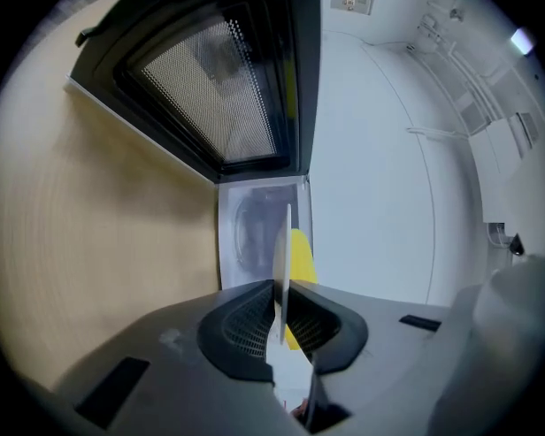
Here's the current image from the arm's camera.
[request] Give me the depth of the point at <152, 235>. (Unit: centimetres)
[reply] 15.7 centimetres, roughly.
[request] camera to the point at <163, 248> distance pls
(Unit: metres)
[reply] It's 0.174 metres away.
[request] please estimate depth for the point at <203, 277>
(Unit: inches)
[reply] Approximately 10.5 inches.
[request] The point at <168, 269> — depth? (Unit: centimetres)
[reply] Roughly 18.0 centimetres from the viewpoint.
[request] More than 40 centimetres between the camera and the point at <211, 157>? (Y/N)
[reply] N
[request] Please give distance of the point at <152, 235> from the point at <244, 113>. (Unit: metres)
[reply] About 0.210 metres.
